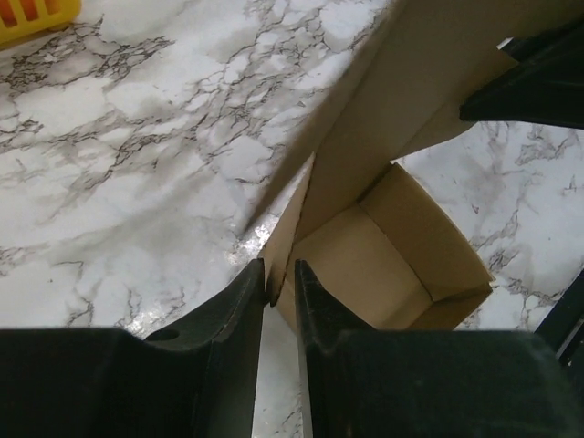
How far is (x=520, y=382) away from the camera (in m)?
0.031

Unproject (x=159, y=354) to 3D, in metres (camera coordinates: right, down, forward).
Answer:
(-0.016, 0.015, 0.042)

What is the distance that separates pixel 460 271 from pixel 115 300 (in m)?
0.225

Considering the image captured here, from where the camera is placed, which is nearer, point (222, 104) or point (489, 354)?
point (489, 354)

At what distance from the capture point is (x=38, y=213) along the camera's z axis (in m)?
0.230

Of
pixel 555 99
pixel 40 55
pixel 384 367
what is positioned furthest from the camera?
pixel 40 55

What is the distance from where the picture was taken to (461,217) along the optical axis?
0.316 metres

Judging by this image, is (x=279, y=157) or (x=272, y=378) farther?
(x=279, y=157)

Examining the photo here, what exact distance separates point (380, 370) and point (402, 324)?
24.8cm

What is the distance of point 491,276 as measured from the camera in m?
0.222

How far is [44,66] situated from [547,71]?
0.320 m

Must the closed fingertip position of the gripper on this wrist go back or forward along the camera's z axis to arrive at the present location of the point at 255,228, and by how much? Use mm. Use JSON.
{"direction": "forward", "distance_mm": 116}

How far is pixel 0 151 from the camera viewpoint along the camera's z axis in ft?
0.772

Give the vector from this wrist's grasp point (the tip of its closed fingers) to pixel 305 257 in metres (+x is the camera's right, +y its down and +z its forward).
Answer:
(0.014, 0.007, 0.114)

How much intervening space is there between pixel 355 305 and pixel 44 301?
0.202m

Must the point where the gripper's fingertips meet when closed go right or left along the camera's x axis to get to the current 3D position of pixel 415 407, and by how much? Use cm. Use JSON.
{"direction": "right", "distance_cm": 1.6}

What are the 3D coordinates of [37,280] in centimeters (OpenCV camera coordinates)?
(-15.8, 3.5, 21.8)

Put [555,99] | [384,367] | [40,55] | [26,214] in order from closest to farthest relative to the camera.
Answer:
[384,367], [555,99], [26,214], [40,55]

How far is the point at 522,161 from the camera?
14.09 inches

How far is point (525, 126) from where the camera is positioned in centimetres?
37.6

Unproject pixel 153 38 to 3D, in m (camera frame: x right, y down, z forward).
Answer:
(-0.116, -0.152, 0.292)

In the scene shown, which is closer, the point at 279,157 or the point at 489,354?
the point at 489,354

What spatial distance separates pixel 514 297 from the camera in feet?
1.001

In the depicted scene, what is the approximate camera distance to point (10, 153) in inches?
9.31

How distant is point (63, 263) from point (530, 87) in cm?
28.1

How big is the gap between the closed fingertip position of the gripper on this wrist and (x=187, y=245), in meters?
0.120

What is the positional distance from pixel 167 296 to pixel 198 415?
0.624ft
